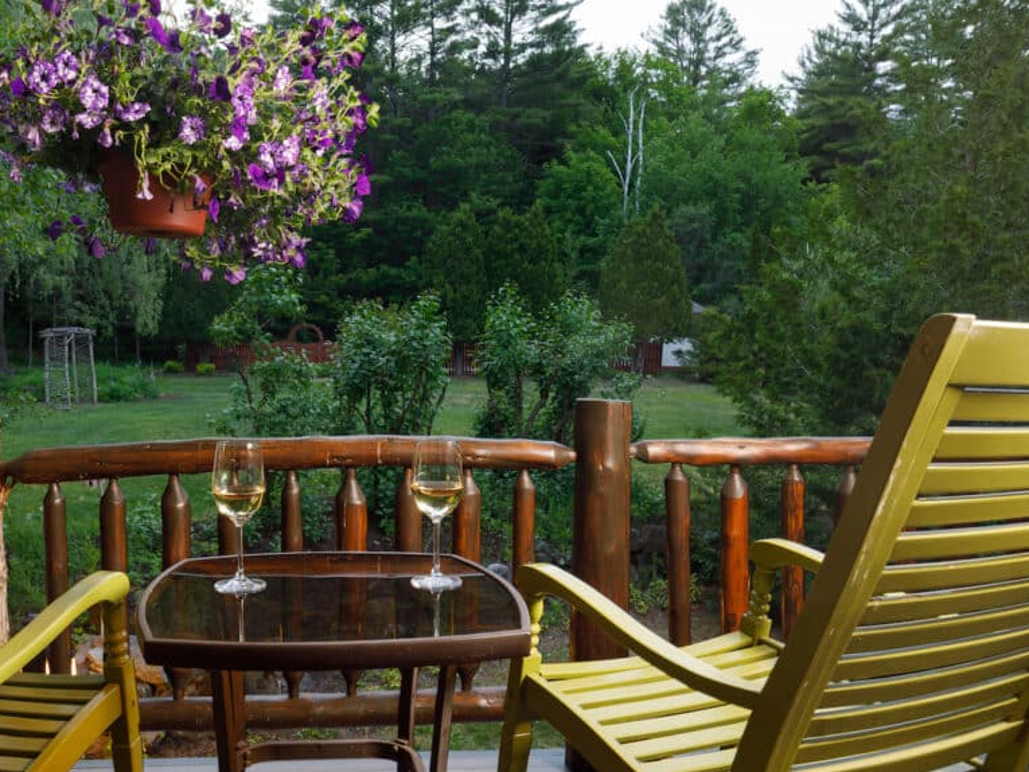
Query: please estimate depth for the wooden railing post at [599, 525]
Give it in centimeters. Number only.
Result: 303.6
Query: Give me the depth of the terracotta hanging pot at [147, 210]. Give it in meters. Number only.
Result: 2.780
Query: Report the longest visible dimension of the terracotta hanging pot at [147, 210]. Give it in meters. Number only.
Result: 0.286
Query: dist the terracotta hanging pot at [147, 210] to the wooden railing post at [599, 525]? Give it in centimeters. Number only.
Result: 137.1
